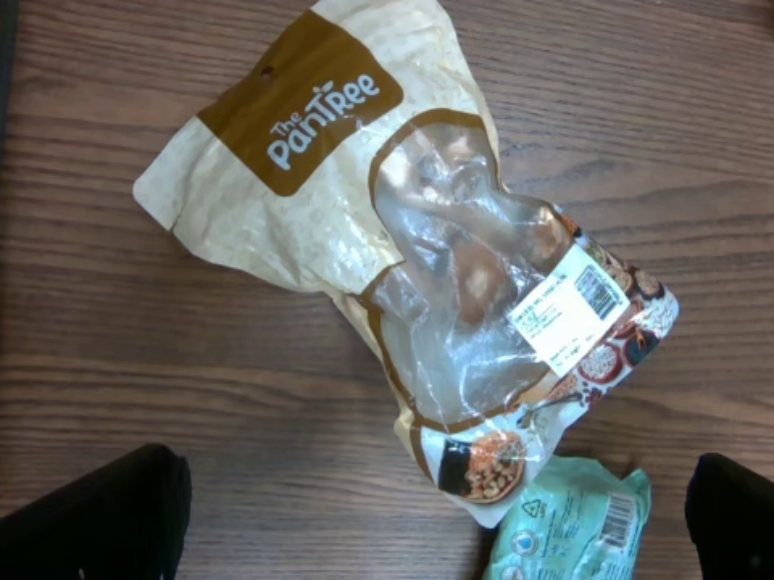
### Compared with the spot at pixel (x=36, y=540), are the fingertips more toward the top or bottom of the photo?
Top.

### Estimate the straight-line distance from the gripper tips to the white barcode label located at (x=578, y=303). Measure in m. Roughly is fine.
0.15 m.

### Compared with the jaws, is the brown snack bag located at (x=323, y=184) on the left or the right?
Left.

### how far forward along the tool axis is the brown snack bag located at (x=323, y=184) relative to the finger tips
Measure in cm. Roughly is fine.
13 cm.

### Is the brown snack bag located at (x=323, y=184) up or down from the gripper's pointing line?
Up.

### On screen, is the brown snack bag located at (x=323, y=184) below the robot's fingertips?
No.

